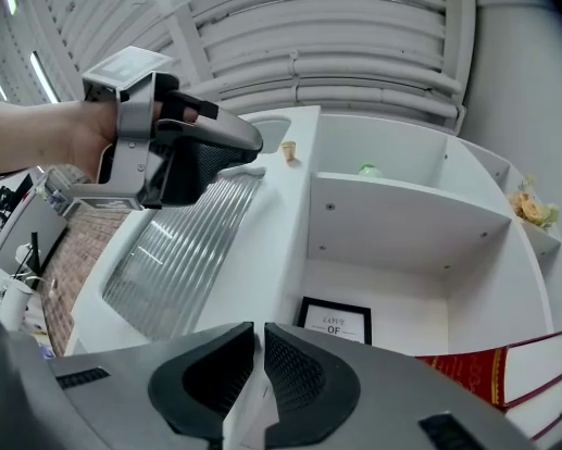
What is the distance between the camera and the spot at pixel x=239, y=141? 155 mm
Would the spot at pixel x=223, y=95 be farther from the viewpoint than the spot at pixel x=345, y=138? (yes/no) Yes
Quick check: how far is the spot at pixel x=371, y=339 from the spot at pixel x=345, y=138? 509 mm
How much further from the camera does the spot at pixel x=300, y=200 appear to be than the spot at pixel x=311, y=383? 127 mm
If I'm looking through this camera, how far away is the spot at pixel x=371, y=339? 259 mm
